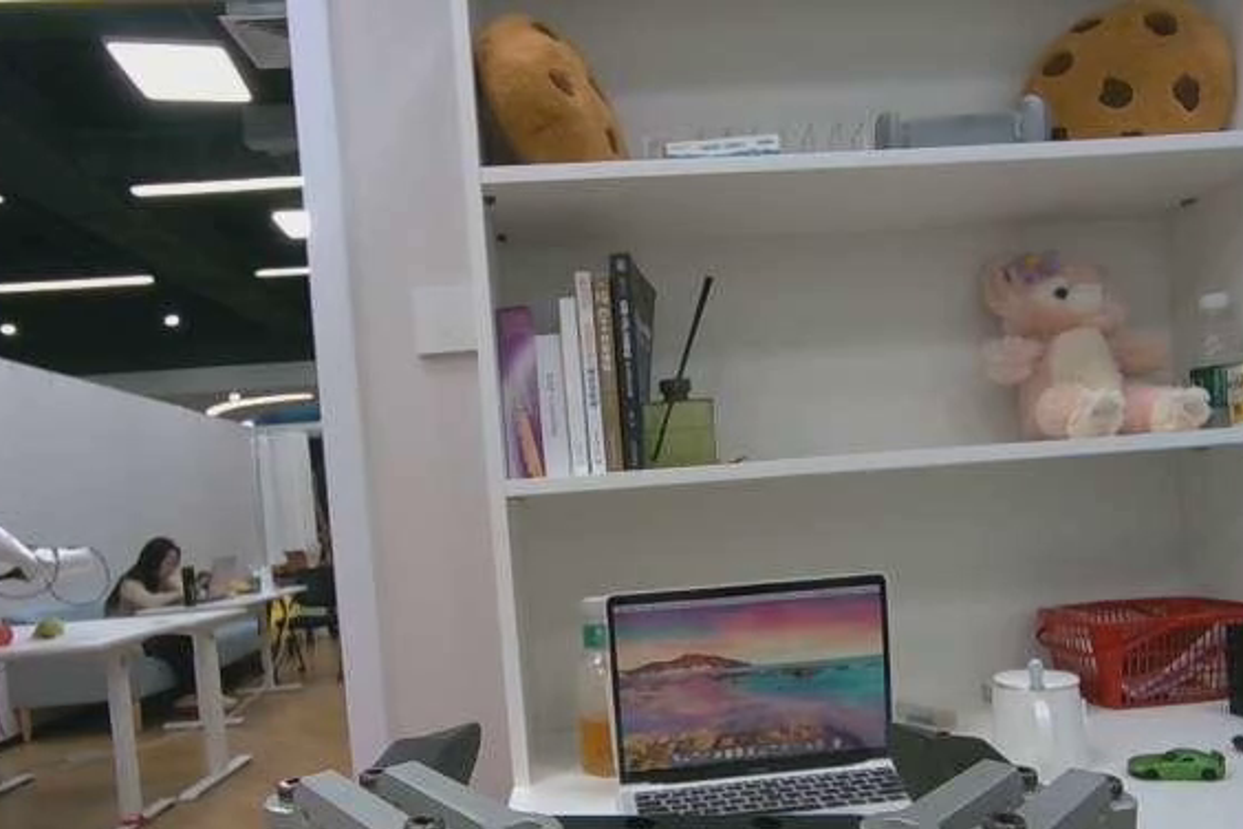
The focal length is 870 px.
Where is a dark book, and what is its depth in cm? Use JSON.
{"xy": [633, 296], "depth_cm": 102.4}
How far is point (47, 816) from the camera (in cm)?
341.7
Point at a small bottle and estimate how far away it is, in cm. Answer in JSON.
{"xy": [596, 728], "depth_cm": 98.8}
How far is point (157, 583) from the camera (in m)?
4.827
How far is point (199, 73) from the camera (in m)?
4.755
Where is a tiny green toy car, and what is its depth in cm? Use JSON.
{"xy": [1189, 766], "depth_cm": 82.7}
